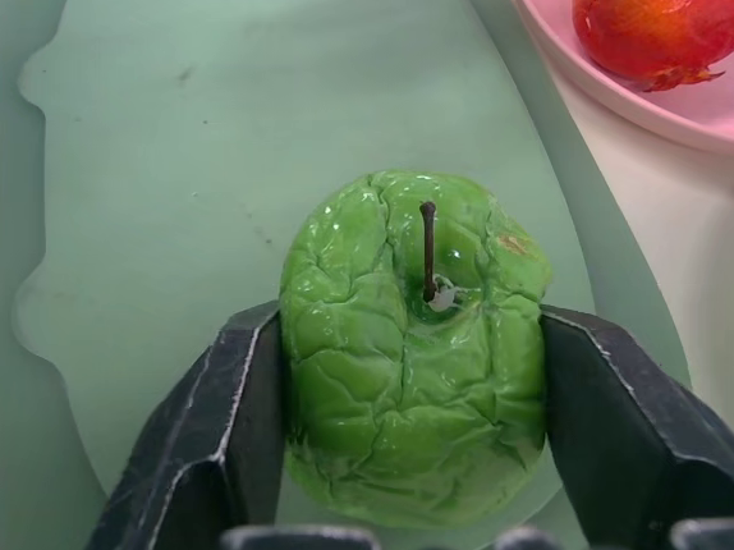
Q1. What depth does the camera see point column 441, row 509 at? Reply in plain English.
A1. Estimated at 0.084 meters.

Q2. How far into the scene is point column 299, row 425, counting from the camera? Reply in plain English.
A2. Point column 299, row 425 sits about 0.083 meters away.

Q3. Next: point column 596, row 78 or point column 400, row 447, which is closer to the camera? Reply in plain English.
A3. Point column 400, row 447.

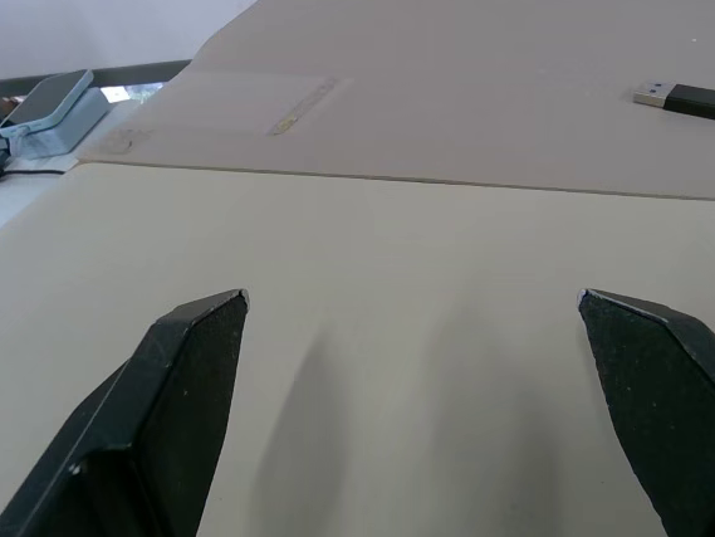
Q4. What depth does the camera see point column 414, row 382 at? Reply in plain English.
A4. Estimated at 0.124 meters.

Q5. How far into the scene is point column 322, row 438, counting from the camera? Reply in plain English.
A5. Point column 322, row 438 sits about 0.118 meters away.

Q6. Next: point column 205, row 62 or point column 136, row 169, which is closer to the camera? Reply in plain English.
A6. Point column 136, row 169.

